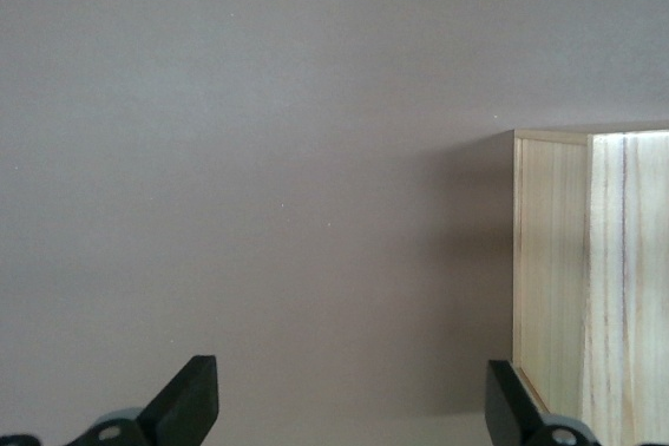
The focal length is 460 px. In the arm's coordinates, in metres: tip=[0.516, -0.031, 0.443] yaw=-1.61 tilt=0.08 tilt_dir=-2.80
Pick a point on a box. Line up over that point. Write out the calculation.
Box: pixel (636, 327)
Where the gripper would land: (364, 207)
Gap right in the image: about 0.255 m
Gap up in the image: about -0.090 m
Image right, in the arm's axes = (cos(yaw), sin(yaw)) = (cos(-1.61), sin(-1.61)) = (-0.039, -0.999)
Image up, in the arm's axes = (-sin(yaw), cos(yaw)) = (0.999, -0.039)
Move = gap right * image right + gap up * image up = 0.255 * (-0.039, -0.999) + (-0.090) * (0.999, -0.039) = (-0.100, -0.251) m
Target = tip + move = (0.516, -0.031) + (-0.100, -0.251) = (0.416, -0.282) m
Length of the move = sqrt((-0.100)^2 + (-0.251)^2) = 0.270 m
Lined up to begin with (within 0.02 m)? 0.270 >= 0.02, so no
